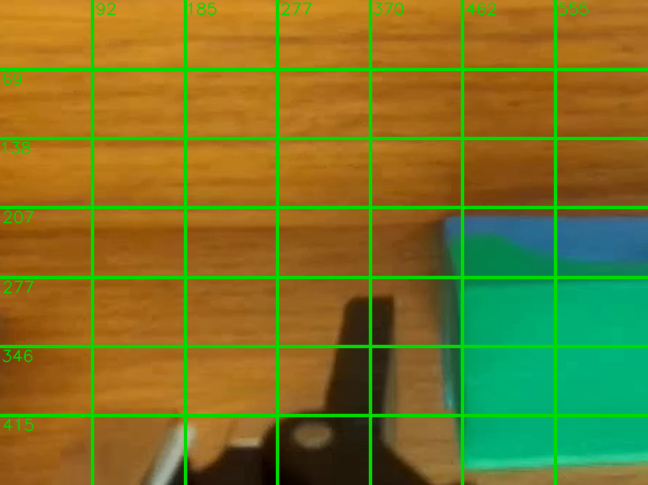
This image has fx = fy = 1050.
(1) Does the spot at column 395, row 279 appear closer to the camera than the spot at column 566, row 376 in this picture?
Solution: no
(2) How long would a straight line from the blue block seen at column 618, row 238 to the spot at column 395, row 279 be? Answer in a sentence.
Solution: The straight-line distance between the blue block seen at column 618, row 238 and the spot at column 395, row 279 is 4.3 cm.
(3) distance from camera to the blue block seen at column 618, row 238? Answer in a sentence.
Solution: The blue block seen at column 618, row 238 appears at a camera distance of 17.8 cm.
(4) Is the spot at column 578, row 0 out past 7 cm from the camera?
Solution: yes
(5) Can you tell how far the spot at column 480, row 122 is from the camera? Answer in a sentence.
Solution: The camera depth at the spot at column 480, row 122 is 19.0 cm.
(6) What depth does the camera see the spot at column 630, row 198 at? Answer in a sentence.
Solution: The distance between the lens and the spot at column 630, row 198 is 19.0 cm.
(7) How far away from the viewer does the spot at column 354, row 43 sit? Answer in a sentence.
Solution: The z-distance from the camera to the spot at column 354, row 43 is 18.8 cm.
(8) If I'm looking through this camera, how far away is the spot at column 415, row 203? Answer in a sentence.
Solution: Seen from the camera, the spot at column 415, row 203 lies at a depth of 19.5 cm.
